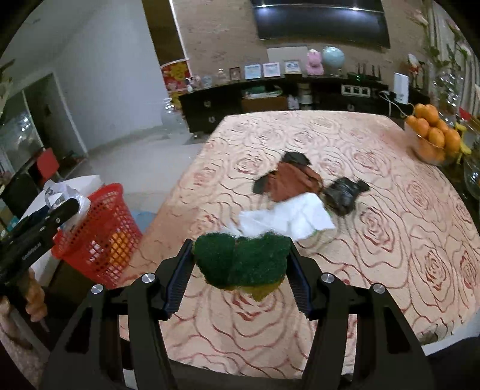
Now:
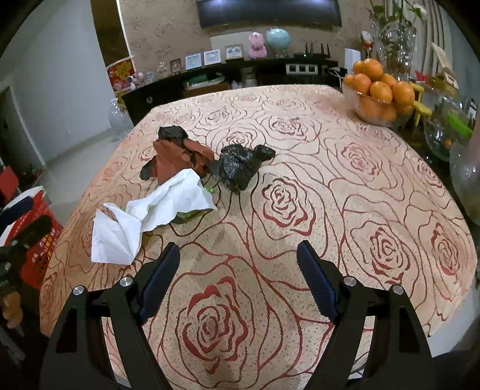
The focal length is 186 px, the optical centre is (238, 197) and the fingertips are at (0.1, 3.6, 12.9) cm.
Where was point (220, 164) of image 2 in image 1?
[337, 193]
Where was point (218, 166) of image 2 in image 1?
[337, 195]
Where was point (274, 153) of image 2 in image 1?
[368, 187]
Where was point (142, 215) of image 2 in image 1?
[283, 229]
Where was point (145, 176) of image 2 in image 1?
[258, 190]
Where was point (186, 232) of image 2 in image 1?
[309, 245]
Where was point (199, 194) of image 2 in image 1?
[326, 216]
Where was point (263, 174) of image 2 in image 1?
[358, 203]
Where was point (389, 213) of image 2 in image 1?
[436, 240]
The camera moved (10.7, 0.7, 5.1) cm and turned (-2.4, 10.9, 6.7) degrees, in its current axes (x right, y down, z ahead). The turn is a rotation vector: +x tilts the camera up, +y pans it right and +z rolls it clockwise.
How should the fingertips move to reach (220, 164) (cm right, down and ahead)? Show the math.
Same point in image 1: (337, 193)
Lens distortion: too large to triangulate
Depth by eye ≈ 19.1 cm
Right of the camera = (x - centre x) × depth / focal length = (220 - 238) × 19.1 / 186 = -1.8 cm
Down from the camera = (y - centre y) × depth / focal length = (164 - 197) × 19.1 / 186 = -3.4 cm
From the fingertips = (right, down, depth) - fingertips = (-1.8, -3.4, 19.1) - (0.1, 3.6, 12.9) = (-1.9, -7.0, 6.2) cm
Between the fingers? no
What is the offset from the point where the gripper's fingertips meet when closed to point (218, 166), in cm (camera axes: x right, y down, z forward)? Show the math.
Same point in image 1: (337, 195)
Lens distortion: too large to triangulate
Depth by eye ≈ 19.0 cm
Right of the camera = (x - centre x) × depth / focal length = (218 - 238) × 19.0 / 186 = -2.0 cm
Down from the camera = (y - centre y) × depth / focal length = (166 - 197) × 19.0 / 186 = -3.2 cm
From the fingertips = (right, down, depth) - fingertips = (-2.0, -3.2, 19.0) - (0.1, 3.6, 12.9) = (-2.1, -6.8, 6.1) cm
Between the fingers? no
